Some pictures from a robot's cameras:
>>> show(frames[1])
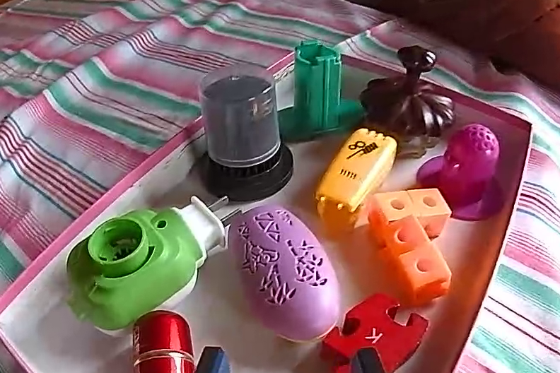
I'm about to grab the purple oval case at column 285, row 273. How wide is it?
Approximately 4.1 cm.

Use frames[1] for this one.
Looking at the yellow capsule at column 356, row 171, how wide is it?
Approximately 2.8 cm.

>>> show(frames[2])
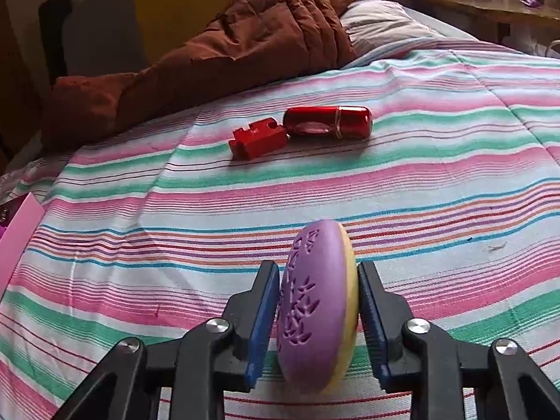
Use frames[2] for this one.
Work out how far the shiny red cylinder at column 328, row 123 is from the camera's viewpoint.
Approximately 23.0 cm.

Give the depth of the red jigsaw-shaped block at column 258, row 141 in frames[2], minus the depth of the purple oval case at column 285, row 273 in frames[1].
4.8 cm.

